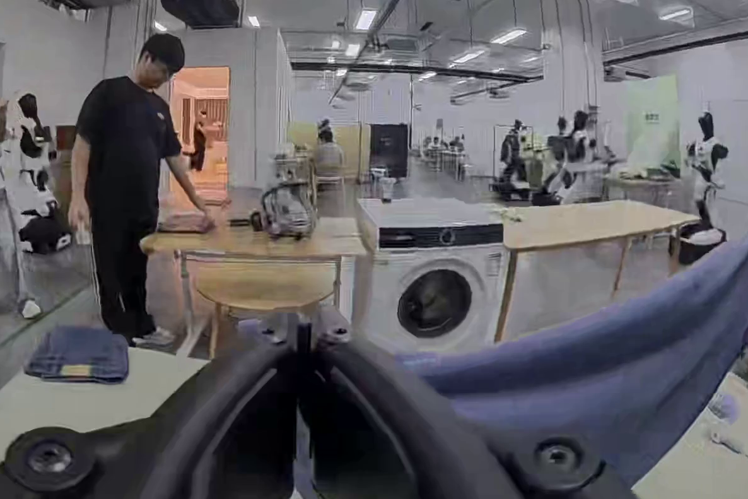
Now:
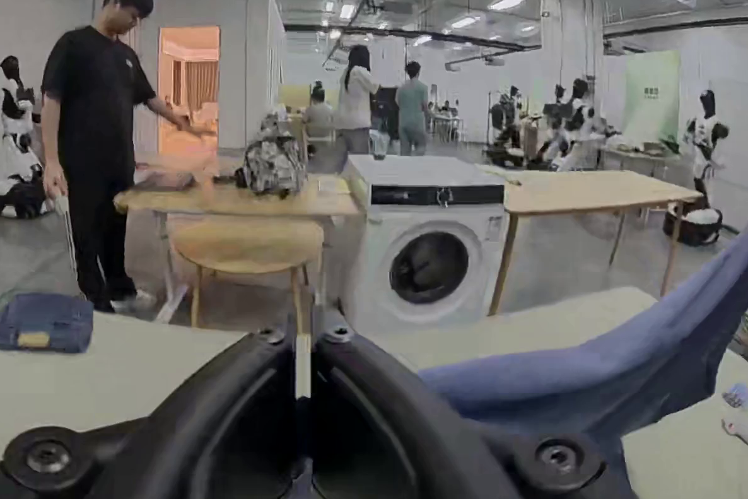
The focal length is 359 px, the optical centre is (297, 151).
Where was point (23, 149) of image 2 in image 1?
[40, 186]
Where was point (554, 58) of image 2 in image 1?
[556, 90]
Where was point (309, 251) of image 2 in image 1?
[321, 290]
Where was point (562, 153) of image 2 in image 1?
[566, 185]
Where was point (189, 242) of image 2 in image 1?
[208, 282]
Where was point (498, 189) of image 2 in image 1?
[497, 228]
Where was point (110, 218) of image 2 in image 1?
[132, 259]
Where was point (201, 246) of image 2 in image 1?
[220, 285]
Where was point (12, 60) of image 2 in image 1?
[30, 98]
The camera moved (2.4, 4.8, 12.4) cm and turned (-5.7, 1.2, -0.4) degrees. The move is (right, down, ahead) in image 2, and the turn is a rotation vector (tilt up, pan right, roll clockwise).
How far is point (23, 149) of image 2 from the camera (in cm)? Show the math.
Same point in image 1: (40, 186)
Lens distortion: too large to triangulate
Depth by eye ≈ 281.8 cm
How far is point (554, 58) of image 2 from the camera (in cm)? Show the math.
Same point in image 1: (556, 90)
Lens distortion: too large to triangulate
Depth by eye ≈ 550.0 cm
